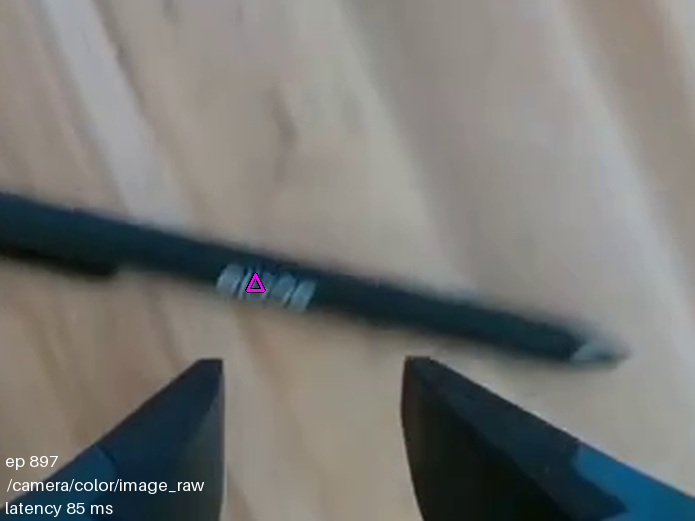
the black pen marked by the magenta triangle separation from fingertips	0.037m
